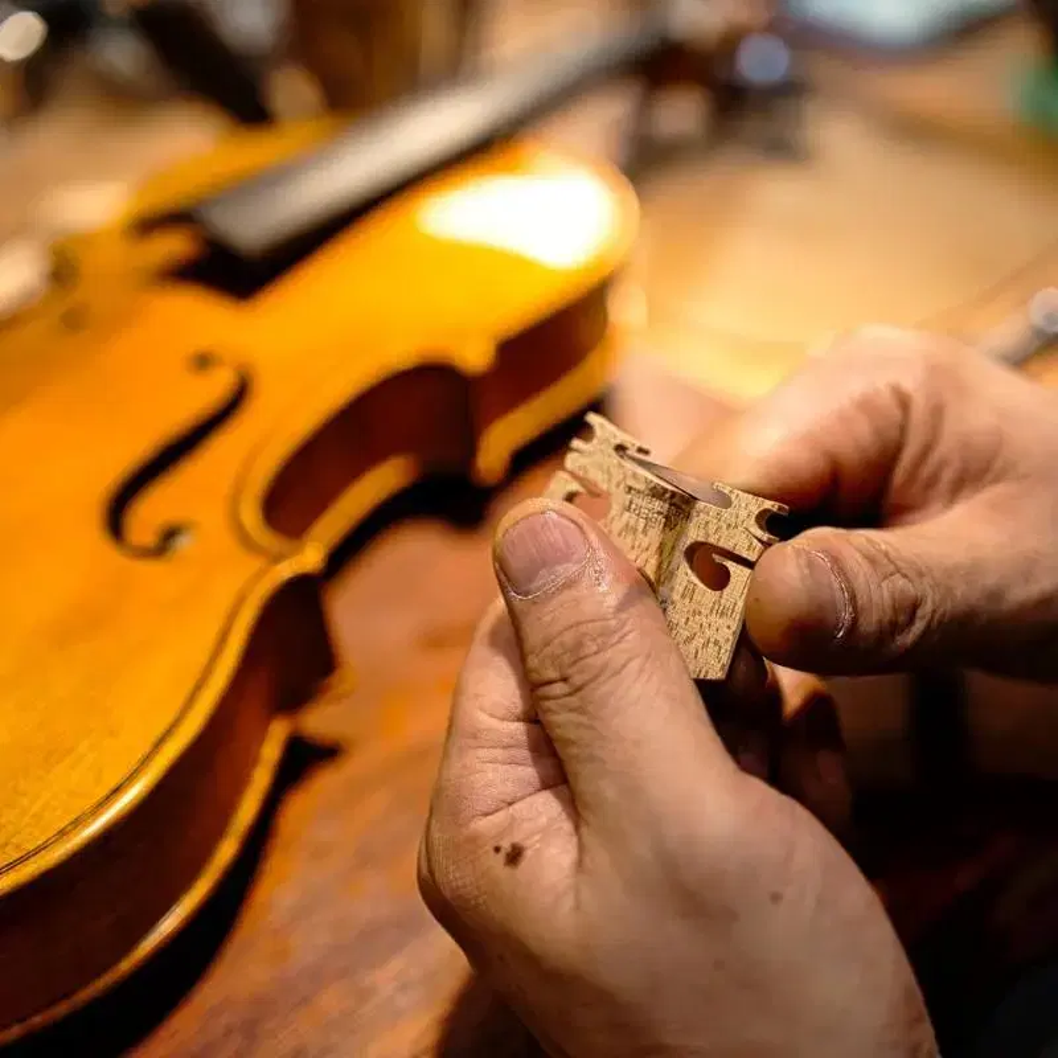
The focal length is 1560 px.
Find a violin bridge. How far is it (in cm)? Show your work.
Location: (676, 537)
Edge pixels: (589, 415), (739, 632)
Size in the image = √((739 − 589)² + (632 − 415)²) = 264 px
True size ≈ 3.9 cm
Distance = focal length × true size / size in the image = 1560 × 3.9 / 264 = 23.0 cm
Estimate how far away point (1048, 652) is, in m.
0.254
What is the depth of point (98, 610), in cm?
26.8
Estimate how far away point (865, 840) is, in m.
0.276
